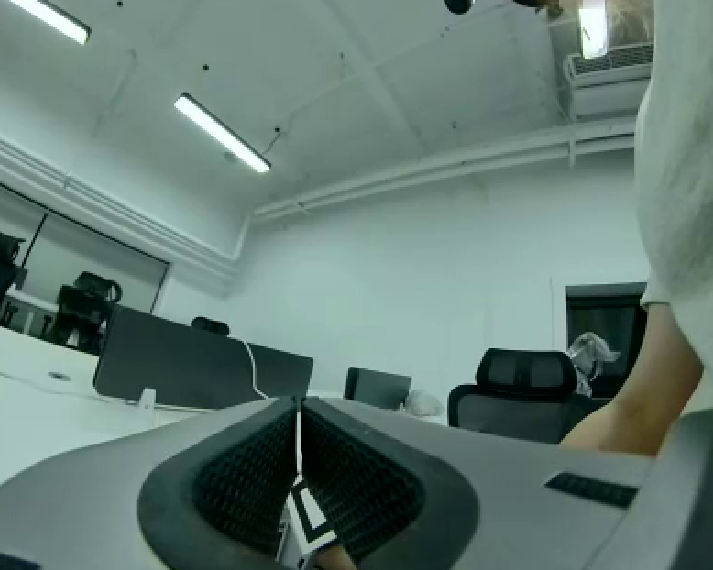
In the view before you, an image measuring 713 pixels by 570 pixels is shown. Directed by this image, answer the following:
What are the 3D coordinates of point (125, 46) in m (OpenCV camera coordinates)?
(-2.049, -2.263, 1.469)

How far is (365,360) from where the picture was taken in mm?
2540

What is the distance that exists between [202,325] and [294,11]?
10.235ft

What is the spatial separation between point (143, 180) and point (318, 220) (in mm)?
2258

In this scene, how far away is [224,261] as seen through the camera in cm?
352.6

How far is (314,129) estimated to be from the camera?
9.164 feet

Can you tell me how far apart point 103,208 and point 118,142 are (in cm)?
84.5

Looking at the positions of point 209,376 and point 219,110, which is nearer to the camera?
point 209,376

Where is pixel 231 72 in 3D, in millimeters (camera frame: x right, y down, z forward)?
(-1151, -2127, 2104)

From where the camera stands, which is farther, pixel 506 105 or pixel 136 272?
pixel 136 272

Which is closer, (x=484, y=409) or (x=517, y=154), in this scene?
(x=484, y=409)

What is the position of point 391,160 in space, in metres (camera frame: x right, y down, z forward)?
(0.450, -1.470, 3.145)

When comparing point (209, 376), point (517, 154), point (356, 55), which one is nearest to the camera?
point (209, 376)

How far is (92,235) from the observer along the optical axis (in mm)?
2439

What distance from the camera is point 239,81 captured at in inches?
87.21

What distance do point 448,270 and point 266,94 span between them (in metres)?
2.513

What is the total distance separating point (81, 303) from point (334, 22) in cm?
330.1

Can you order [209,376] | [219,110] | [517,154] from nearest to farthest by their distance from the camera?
[209,376]
[517,154]
[219,110]

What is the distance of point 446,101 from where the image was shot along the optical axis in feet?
7.694

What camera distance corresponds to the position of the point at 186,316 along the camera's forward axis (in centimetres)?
330.7

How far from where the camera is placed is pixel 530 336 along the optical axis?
1.994m

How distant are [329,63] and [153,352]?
2.659 m

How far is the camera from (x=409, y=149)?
2.820 metres
